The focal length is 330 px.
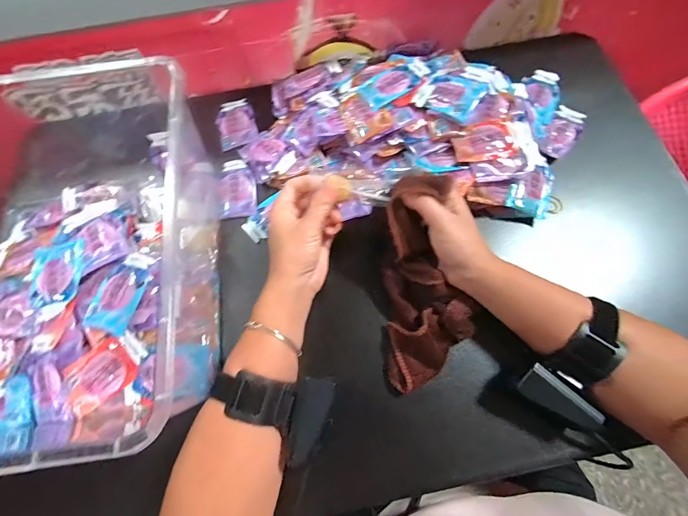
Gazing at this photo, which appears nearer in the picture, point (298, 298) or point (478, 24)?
point (298, 298)

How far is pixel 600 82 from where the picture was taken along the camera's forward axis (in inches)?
17.60

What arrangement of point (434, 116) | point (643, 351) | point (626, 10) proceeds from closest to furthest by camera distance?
point (643, 351)
point (434, 116)
point (626, 10)

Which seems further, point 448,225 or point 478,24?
point 478,24

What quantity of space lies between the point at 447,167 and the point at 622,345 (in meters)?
0.222

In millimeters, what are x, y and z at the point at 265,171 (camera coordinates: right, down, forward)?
(-93, -103, 395)

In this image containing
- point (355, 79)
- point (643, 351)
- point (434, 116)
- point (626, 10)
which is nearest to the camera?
point (643, 351)

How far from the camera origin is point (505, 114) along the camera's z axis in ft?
1.212

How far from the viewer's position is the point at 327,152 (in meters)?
0.409

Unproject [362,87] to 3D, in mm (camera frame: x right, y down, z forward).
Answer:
(22, -201, 392)

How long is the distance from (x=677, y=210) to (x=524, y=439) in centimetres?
31.7

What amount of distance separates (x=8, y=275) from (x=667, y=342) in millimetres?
623

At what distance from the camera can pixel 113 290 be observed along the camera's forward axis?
318 mm

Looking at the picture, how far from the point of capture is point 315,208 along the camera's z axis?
30.7cm

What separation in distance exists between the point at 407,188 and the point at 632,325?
0.709 ft

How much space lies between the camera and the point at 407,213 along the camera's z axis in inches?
11.90

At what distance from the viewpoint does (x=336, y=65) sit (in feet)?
1.413

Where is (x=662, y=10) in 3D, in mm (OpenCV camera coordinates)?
(878, -682, 918)

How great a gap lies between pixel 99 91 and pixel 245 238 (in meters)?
0.278

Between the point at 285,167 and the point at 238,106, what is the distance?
134 millimetres

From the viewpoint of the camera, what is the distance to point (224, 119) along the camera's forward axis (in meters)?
0.435

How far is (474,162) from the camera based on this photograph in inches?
14.06

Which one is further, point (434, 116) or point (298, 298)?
point (434, 116)
